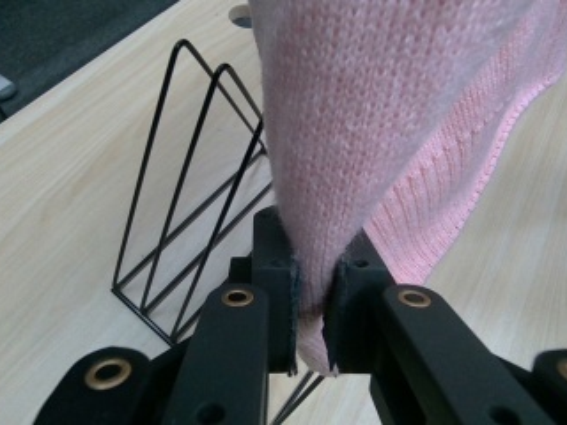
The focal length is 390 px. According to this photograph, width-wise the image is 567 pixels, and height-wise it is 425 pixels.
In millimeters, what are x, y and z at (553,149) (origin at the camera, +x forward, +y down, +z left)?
(439, -70, -301)

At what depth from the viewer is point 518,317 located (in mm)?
335

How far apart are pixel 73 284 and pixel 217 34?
0.330 m

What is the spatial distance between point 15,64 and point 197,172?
137.8 centimetres

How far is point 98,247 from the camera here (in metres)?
0.317

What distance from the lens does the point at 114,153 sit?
364 millimetres

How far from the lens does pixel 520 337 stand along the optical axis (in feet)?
1.071

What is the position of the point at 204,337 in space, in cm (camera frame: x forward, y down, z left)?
(6.0, 2.0, 1.2)

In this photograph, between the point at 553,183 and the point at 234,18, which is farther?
the point at 234,18

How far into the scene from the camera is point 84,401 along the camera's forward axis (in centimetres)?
5.0

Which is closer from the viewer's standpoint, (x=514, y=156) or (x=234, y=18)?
(x=514, y=156)

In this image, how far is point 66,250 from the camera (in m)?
0.312

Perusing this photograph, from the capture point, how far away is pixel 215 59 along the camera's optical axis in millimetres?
441

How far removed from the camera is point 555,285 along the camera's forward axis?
0.355 metres

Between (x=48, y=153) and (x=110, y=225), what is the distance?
10.3 centimetres

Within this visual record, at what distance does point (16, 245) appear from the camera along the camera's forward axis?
30.9 cm

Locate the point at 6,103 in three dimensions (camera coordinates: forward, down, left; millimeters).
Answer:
(1234, -363, 924)

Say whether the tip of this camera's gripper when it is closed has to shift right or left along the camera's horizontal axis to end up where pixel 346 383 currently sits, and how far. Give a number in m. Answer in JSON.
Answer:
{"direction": "right", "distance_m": 0.042}

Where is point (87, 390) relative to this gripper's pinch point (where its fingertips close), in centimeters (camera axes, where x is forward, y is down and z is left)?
(-6.3, 1.7, 3.2)

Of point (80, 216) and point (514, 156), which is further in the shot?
point (514, 156)

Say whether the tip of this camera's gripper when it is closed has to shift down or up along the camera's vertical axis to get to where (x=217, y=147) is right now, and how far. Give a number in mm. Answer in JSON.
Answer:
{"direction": "up", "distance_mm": 72}

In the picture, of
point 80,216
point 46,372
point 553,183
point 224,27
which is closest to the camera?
point 46,372

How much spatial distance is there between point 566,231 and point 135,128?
43.8 centimetres

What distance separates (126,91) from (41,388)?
29.0cm

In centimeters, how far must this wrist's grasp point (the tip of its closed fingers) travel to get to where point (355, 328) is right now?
4.2

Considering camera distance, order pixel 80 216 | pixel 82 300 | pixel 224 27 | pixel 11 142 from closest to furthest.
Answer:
1. pixel 82 300
2. pixel 80 216
3. pixel 11 142
4. pixel 224 27

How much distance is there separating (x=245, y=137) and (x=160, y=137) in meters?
0.085
